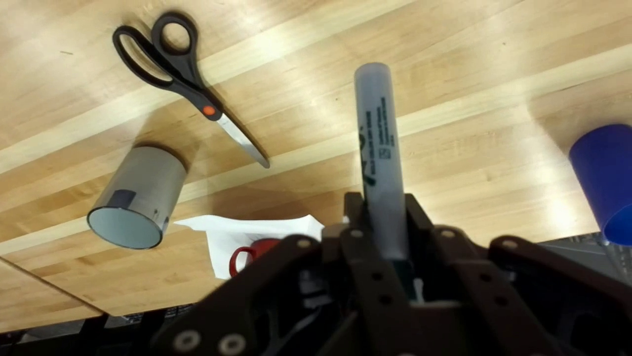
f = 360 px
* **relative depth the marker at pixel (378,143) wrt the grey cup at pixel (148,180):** -21.2 cm
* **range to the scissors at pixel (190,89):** 33.9 cm
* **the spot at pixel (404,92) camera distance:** 34.6 cm
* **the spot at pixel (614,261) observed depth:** 171.2 cm
